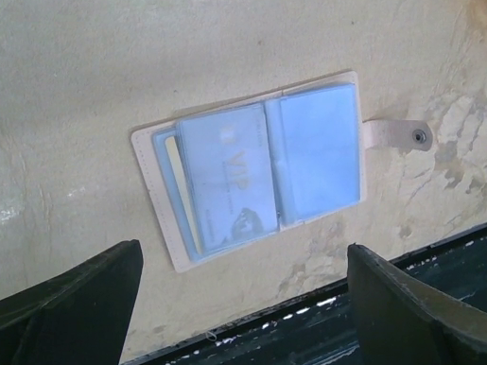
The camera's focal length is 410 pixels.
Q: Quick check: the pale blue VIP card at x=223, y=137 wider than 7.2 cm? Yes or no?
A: No
